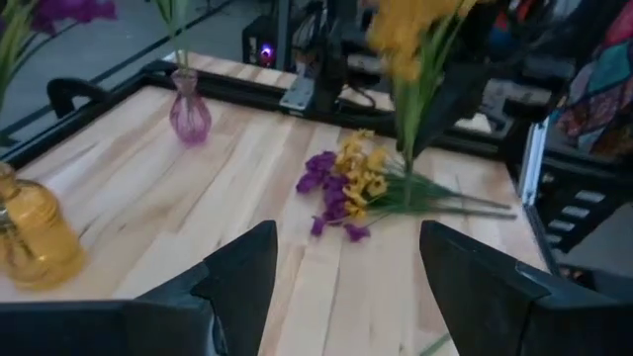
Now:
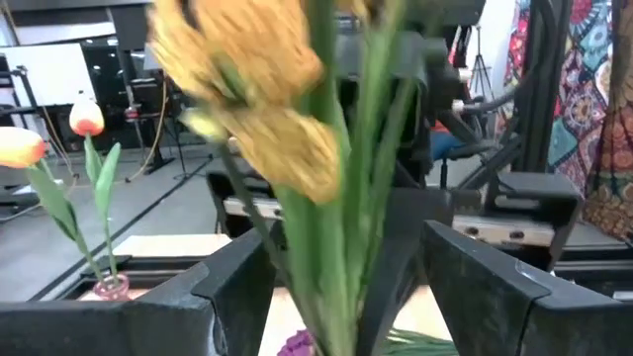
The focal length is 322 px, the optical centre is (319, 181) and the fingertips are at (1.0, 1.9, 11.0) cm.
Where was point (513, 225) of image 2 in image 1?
[529, 89]
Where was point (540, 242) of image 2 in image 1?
[541, 100]
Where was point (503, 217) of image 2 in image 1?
[525, 83]
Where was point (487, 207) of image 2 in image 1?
[516, 74]
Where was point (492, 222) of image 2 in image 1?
[517, 85]
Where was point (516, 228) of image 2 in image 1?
[530, 91]
